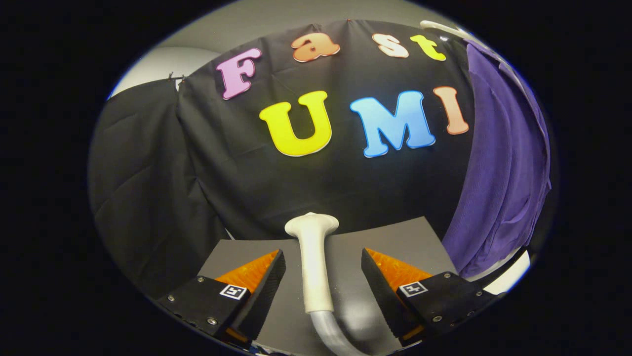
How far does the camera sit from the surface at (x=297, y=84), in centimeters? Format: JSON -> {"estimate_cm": 57.9}
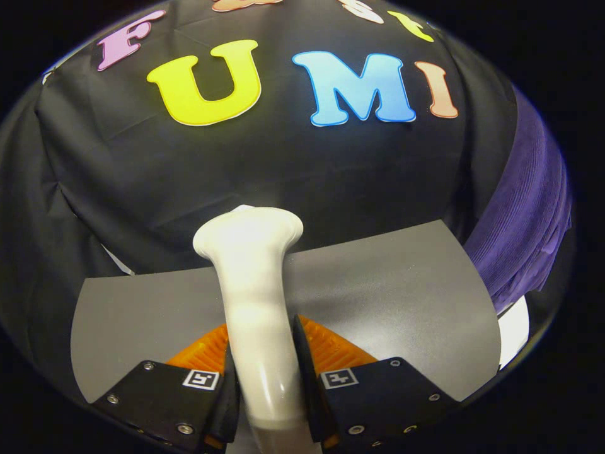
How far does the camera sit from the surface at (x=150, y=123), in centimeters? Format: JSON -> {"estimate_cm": 36.7}
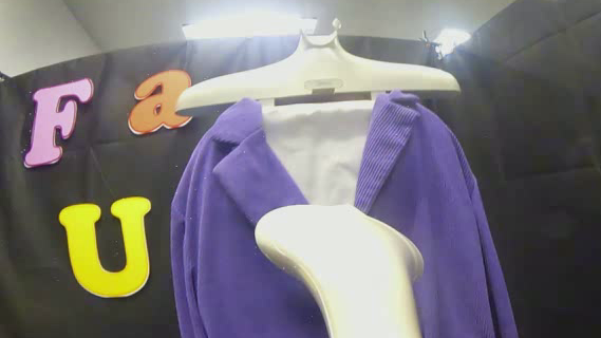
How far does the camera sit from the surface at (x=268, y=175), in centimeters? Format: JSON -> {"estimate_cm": 35.7}
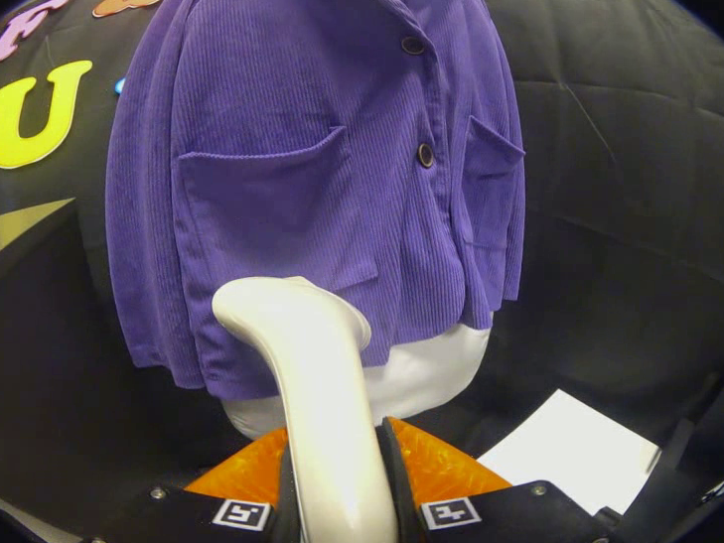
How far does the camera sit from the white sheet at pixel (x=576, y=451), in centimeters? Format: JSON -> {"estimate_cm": 40.0}
